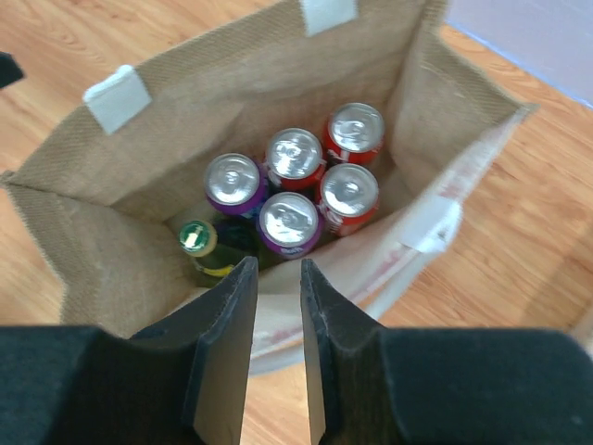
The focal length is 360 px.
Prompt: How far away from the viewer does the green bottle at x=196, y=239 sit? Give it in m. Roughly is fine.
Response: The depth is 0.28 metres.

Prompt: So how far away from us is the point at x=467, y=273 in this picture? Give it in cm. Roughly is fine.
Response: Somewhere near 45 centimetres.

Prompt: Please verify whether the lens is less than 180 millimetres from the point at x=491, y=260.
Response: No.

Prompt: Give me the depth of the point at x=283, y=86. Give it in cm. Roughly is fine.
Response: I'd estimate 32 centimetres.

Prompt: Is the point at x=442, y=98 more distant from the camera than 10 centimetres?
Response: Yes.

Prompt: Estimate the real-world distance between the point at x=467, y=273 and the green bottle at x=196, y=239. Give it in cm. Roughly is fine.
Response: Close to 35 centimetres.

